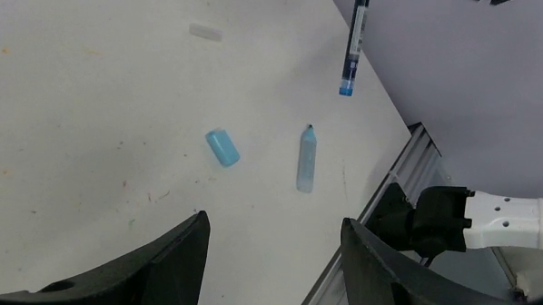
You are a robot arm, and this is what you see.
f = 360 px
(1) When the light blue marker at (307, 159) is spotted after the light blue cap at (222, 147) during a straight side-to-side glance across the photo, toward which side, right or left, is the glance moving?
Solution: right
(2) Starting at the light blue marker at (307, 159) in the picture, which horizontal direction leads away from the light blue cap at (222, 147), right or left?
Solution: right
